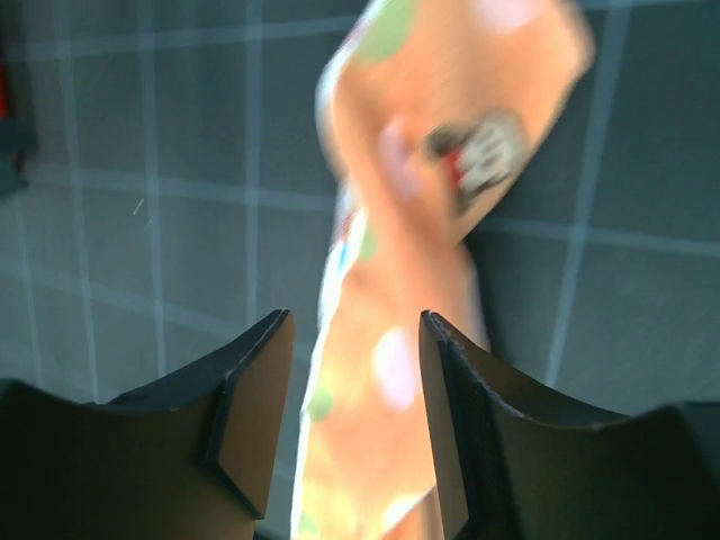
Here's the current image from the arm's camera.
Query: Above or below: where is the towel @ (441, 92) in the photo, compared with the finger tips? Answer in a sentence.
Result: The towel @ (441, 92) appears above the finger tips in the photo.
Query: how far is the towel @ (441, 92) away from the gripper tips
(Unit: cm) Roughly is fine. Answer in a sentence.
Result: The towel @ (441, 92) lies roughly 14 centimetres from the fingertips.
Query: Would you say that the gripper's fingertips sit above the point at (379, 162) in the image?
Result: No.
